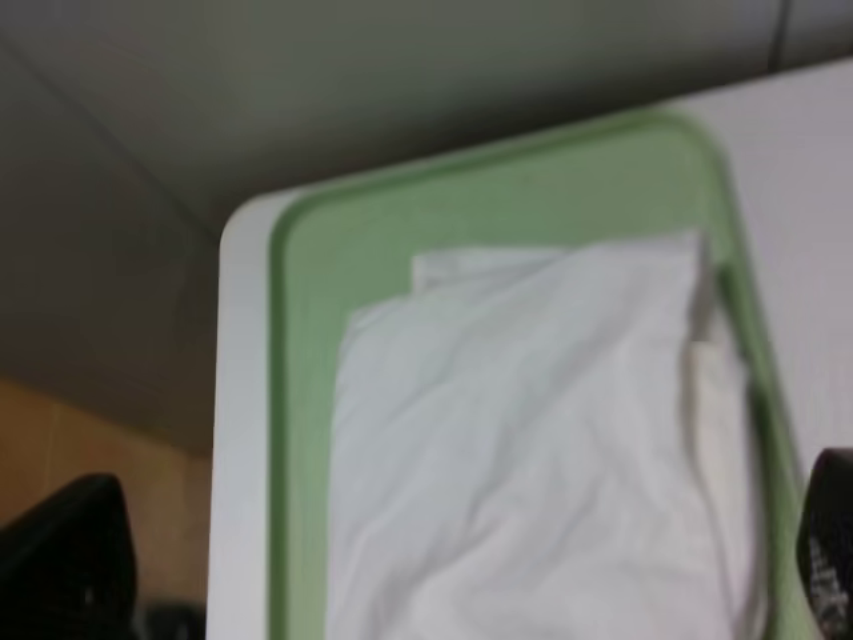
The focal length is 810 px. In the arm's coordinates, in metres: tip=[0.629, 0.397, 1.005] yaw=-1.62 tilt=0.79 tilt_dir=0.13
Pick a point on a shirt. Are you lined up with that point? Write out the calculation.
Shirt: pixel (533, 455)
Spot straight below the gripper: (545, 601)
Offset right in the image ≈ -0.001 m
Offset up in the image ≈ 0.066 m
Image right, in the arm's axes = (cos(yaw), sin(yaw)) = (cos(-1.62), sin(-1.62)) = (-0.049, -0.999)
Image up, in the arm's axes = (-sin(yaw), cos(yaw)) = (0.999, -0.049)
Move = offset right × image right + offset up × image up = -0.001 × (-0.049, -0.999) + 0.066 × (0.999, -0.049) = (0.066, -0.002) m
Goal = tip + move = (0.629, 0.397) + (0.066, -0.002) = (0.695, 0.395) m
Distance to move = √(0.066² + (-0.002)²) = 0.066 m
Lined up (within 0.02 m)? 0.066 ≥ 0.02, so no
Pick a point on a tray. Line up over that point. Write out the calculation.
Tray: pixel (304, 402)
Spot straight below the gripper: (545, 601)
Offset right in the image ≈ -0.125 m
Offset up in the image ≈ 0.105 m
Image right, in the arm's axes = (cos(yaw), sin(yaw)) = (cos(-1.62), sin(-1.62)) = (-0.049, -0.999)
Image up, in the arm's axes = (-sin(yaw), cos(yaw)) = (0.999, -0.049)
Move = offset right × image right + offset up × image up = -0.125 × (-0.049, -0.999) + 0.105 × (0.999, -0.049) = (0.111, 0.120) m
Goal = tip + move = (0.629, 0.397) + (0.111, 0.120) = (0.740, 0.517) m
Distance to move = √(0.111² + 0.120²) = 0.163 m
Already lined up (within 0.02 m)? 0.163 ≥ 0.02, so no
